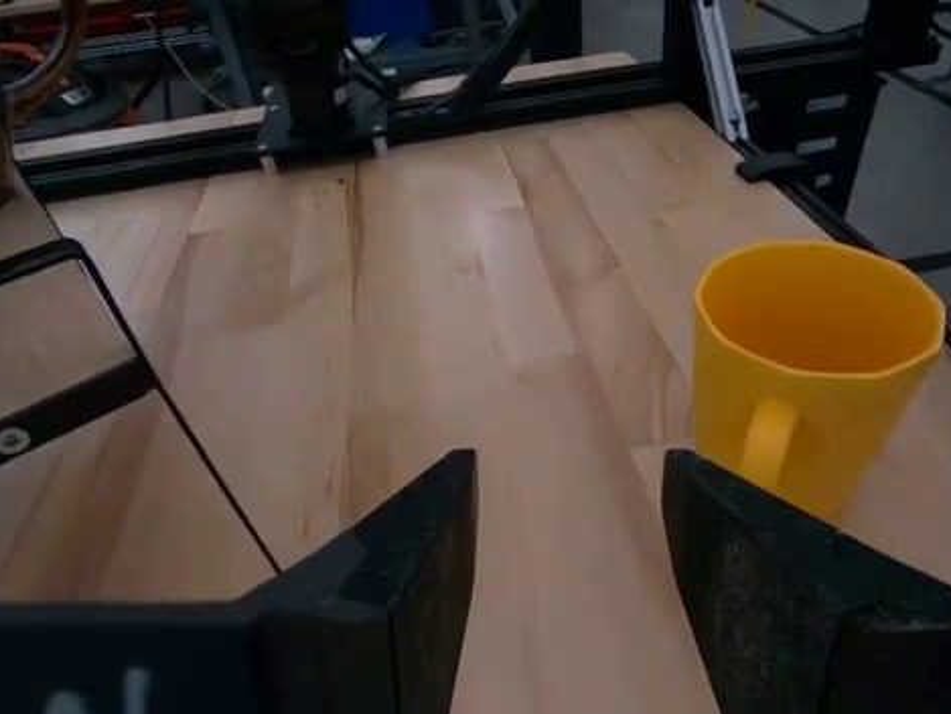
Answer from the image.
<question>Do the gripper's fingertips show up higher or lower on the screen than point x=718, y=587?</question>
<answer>higher</answer>
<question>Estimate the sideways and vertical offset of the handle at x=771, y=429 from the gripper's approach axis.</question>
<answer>right by 0.073 m, down by 0.038 m</answer>
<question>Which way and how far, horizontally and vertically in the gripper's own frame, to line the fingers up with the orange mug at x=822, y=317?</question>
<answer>right by 0.121 m, down by 0.021 m</answer>
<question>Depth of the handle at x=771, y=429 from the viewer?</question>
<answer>0.220 m</answer>
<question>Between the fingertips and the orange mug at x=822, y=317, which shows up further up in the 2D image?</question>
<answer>the orange mug at x=822, y=317</answer>
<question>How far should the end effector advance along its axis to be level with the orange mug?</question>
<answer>0.183 m</answer>
